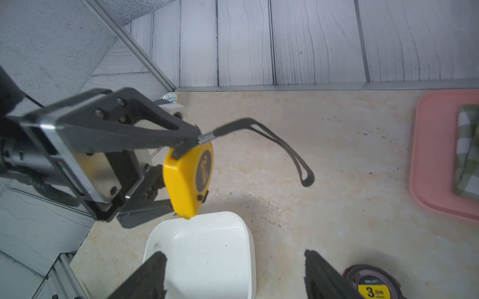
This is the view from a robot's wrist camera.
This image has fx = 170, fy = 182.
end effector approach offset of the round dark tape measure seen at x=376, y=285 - 6.7 cm
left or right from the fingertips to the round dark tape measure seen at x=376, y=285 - right
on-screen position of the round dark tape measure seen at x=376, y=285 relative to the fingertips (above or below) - below
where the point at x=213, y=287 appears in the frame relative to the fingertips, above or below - below
